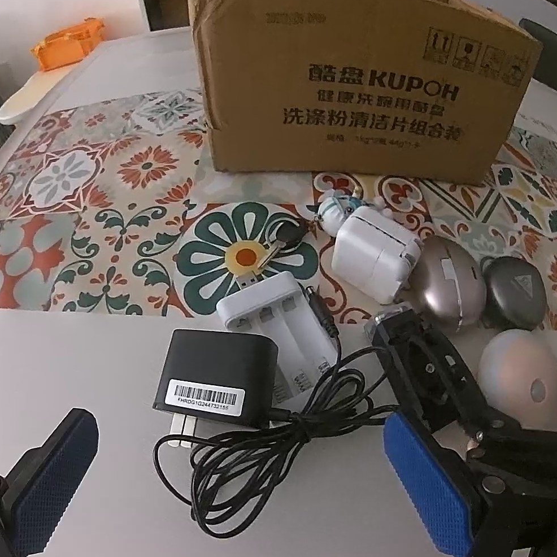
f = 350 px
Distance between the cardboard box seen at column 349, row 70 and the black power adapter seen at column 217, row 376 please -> 19.2 cm
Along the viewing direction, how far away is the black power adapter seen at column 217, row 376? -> 15.1 cm
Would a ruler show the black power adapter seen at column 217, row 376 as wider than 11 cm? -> no
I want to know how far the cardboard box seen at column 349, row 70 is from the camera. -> 16.6 cm
